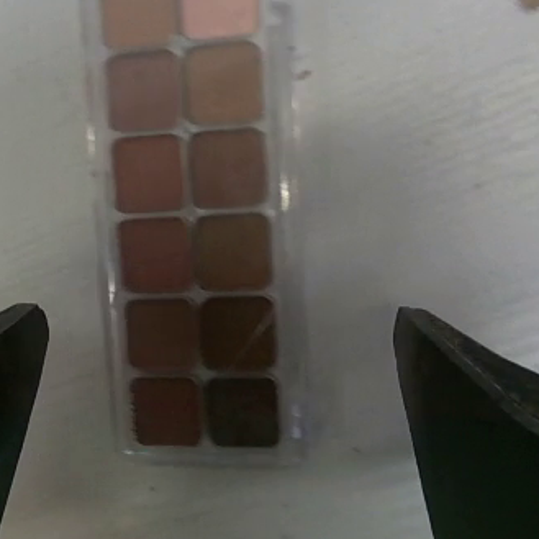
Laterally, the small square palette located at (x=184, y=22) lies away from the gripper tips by 0.4 inches to the left.
